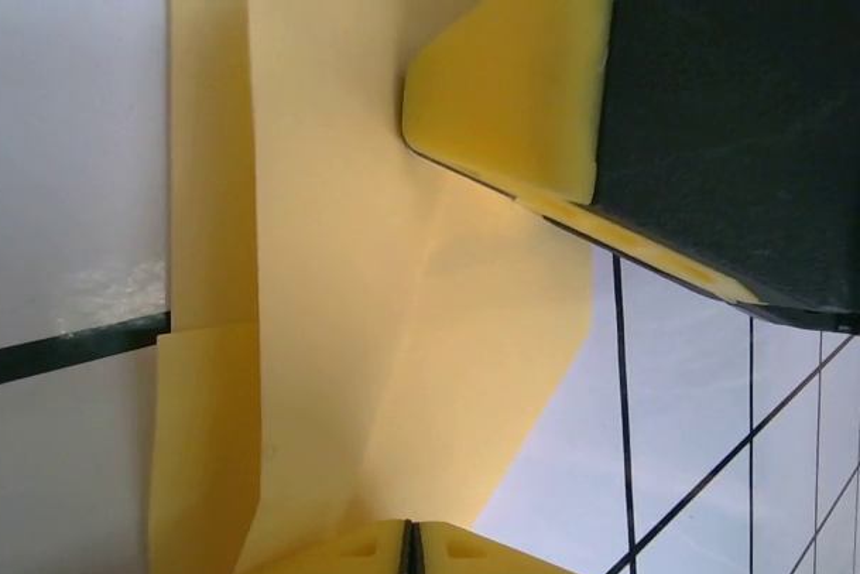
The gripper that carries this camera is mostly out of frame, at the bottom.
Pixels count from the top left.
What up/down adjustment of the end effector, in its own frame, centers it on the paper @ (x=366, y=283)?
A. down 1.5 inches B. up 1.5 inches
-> B. up 1.5 inches
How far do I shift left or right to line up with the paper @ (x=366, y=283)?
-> left 0.3 inches
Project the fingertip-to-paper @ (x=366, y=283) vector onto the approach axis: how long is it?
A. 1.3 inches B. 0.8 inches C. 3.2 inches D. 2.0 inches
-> B. 0.8 inches
